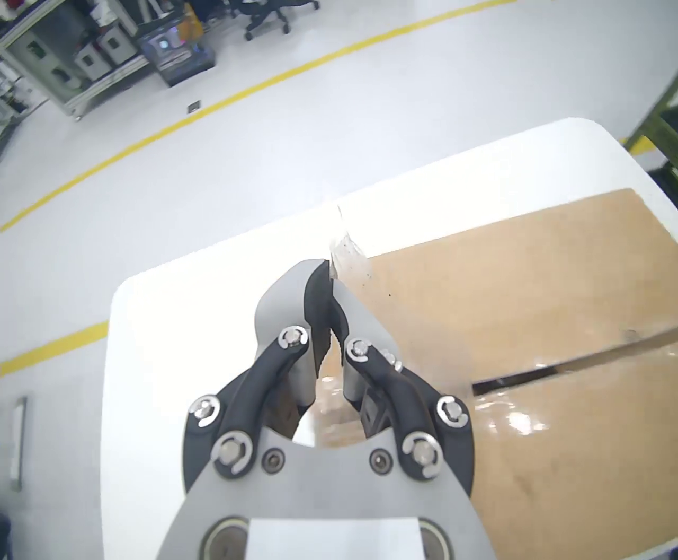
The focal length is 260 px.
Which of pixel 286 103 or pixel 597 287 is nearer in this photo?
pixel 597 287

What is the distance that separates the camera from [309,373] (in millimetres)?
94

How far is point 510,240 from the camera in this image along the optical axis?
199 mm

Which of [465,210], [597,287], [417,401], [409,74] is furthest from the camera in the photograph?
[409,74]

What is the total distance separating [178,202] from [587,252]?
178.9 centimetres

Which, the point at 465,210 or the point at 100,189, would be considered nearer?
the point at 465,210

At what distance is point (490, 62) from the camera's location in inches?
52.00

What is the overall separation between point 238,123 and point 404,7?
1.481m

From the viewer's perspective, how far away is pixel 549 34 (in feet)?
4.303

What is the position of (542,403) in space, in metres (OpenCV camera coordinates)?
(0.138, 0.079, 0.156)

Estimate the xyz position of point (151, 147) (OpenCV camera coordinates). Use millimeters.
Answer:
(-1326, -998, 1788)

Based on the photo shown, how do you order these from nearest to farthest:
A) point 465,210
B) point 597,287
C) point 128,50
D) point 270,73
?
1. point 597,287
2. point 465,210
3. point 270,73
4. point 128,50

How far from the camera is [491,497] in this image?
0.481ft

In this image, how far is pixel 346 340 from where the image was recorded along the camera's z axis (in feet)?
0.321

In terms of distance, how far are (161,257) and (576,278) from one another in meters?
1.645

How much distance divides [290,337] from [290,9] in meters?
3.092

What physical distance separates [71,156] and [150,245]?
5.676ft

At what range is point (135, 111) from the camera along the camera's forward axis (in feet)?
6.717

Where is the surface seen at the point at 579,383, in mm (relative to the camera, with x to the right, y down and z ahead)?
(162, 66, 154)

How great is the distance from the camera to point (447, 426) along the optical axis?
0.069 m

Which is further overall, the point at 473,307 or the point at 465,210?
the point at 465,210

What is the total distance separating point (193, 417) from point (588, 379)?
0.740 ft

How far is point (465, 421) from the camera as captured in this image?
0.231ft
